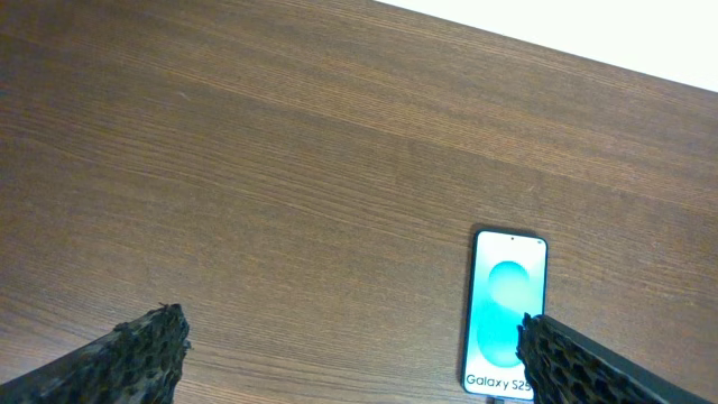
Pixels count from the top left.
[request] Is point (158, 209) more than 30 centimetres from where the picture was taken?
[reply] yes
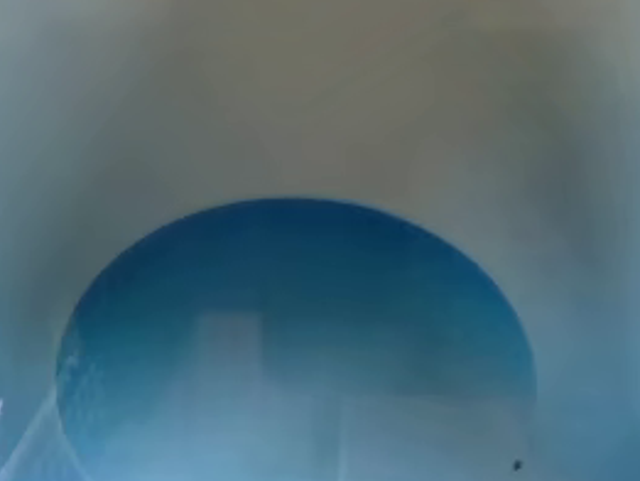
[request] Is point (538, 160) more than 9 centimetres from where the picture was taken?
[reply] no
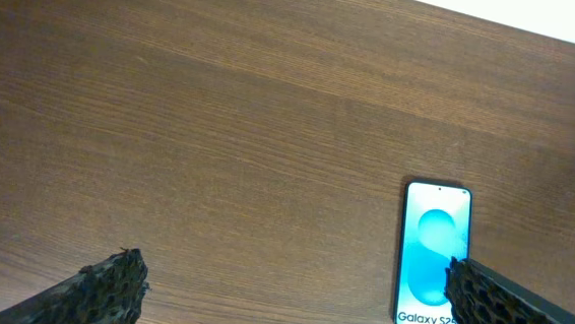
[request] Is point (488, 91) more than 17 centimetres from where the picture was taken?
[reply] yes
